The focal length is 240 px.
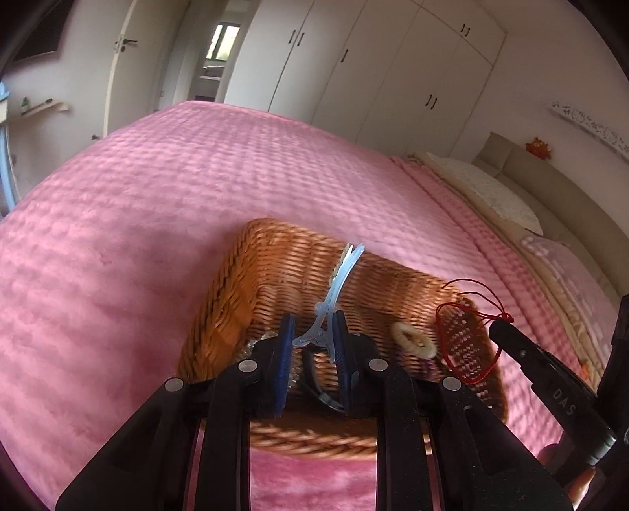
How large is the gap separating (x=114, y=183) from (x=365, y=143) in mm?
1970

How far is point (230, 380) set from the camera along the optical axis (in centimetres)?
7.1

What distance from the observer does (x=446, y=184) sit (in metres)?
1.075

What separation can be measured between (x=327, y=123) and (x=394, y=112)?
1.920 ft

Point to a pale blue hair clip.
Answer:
(337, 291)

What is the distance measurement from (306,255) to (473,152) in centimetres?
227.4

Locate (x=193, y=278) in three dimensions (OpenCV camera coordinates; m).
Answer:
(-0.116, 0.018, 0.212)

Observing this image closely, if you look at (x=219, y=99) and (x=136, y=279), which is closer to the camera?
(x=136, y=279)

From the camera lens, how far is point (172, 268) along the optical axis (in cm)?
21.0

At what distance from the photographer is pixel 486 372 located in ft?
0.617

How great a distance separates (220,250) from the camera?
0.836 feet

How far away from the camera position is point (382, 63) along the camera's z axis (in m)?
1.371

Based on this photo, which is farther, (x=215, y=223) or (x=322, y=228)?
(x=322, y=228)

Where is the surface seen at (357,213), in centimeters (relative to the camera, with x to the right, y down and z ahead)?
(8.3, -8.9, 45.6)

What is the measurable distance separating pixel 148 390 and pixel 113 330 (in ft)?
0.196

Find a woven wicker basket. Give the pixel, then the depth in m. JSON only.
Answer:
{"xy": [274, 275], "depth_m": 0.242}

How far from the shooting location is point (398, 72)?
1.426 meters

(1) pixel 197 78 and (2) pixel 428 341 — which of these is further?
(1) pixel 197 78

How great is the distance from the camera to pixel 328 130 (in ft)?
5.753
